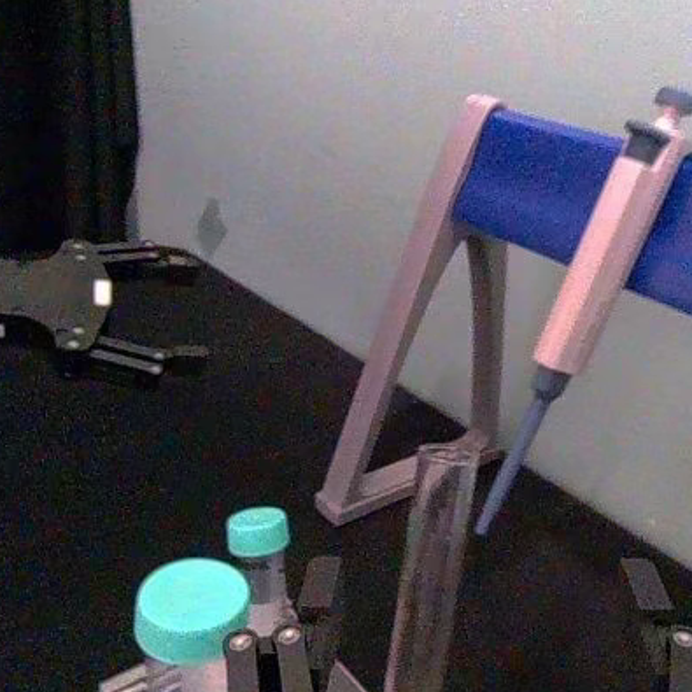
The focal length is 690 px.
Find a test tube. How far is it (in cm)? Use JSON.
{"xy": [444, 475], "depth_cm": 20.0}
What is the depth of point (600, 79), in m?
0.458
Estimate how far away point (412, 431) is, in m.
0.577
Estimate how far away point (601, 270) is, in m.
0.311
